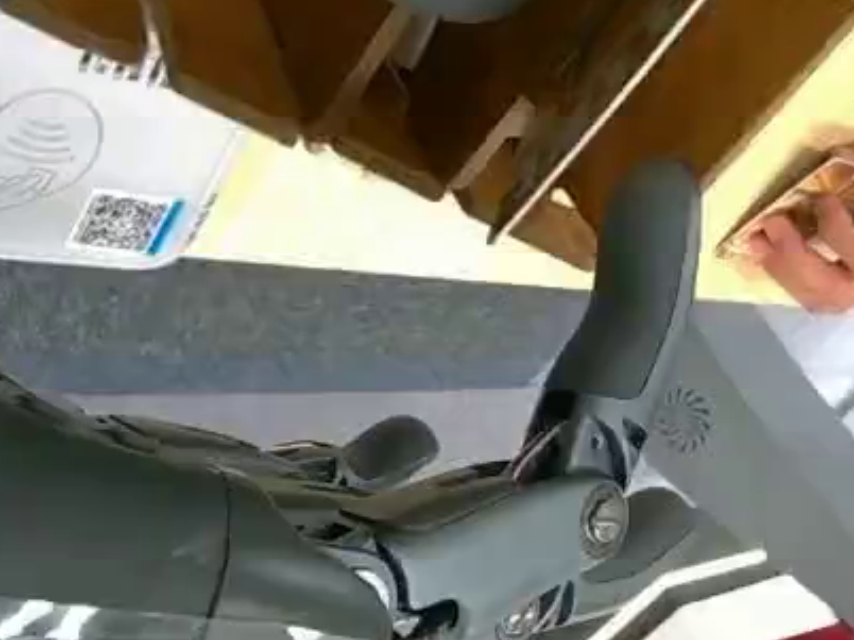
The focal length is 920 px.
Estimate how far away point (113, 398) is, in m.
1.63
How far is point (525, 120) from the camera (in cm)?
15.5
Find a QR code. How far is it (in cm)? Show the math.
Location: (126, 222)
Edges: (82, 218), (166, 228)
Span in the image = √((166 − 82)² + (228 − 218)²) = 85 px
Physical span ≈ 2.2 cm
Depth = focal length × physical span / span in the image = 920 × 2.2 / 85 = 23.8 cm
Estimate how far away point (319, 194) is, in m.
0.32
